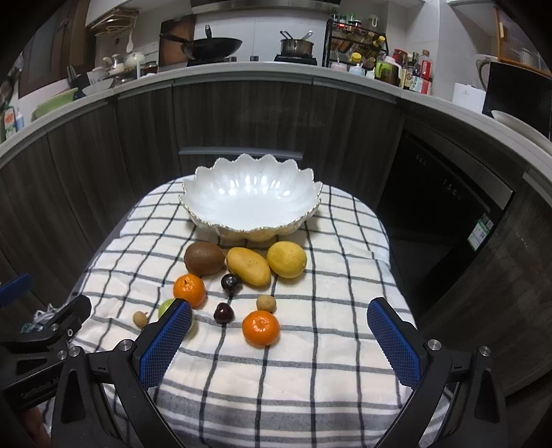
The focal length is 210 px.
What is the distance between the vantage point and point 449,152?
0.42m

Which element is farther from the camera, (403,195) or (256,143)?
(256,143)

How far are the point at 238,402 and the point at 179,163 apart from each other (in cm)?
102.8

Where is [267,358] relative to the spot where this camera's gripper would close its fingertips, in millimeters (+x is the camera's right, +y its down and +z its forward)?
(-16, 115, 104)

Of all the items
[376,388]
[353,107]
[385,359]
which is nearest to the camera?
[376,388]

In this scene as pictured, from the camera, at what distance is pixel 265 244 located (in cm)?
38.6

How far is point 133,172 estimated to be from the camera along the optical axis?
963 mm

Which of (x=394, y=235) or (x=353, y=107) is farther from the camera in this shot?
(x=394, y=235)

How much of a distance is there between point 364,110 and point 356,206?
1.682 ft

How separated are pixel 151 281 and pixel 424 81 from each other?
1137 millimetres

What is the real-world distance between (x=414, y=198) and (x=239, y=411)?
2.569 ft

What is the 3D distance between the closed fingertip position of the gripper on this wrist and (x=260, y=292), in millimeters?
190

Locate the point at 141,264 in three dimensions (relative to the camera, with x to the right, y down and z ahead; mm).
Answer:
(-244, 49, 319)

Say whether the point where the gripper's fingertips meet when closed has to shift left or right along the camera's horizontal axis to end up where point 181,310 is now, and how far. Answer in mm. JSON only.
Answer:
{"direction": "left", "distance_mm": 50}

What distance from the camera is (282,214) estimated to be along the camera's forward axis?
0.45m

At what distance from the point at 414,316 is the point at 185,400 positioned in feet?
2.27

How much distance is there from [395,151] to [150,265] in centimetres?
95.9

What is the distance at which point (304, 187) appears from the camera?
462 millimetres

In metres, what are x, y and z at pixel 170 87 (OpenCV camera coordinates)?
(-0.473, -0.651, 0.664)

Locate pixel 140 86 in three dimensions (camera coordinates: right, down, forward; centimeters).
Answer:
(-63.9, -69.6, 63.6)

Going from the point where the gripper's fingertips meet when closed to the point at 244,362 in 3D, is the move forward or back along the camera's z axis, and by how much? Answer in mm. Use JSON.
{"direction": "forward", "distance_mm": 97}

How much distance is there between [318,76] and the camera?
633 millimetres

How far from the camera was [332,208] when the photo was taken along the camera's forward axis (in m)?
0.49

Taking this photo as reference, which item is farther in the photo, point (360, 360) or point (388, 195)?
point (388, 195)

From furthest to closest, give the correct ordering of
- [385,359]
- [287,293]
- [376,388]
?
[287,293], [385,359], [376,388]

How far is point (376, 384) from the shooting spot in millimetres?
204

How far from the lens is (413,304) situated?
0.59 m
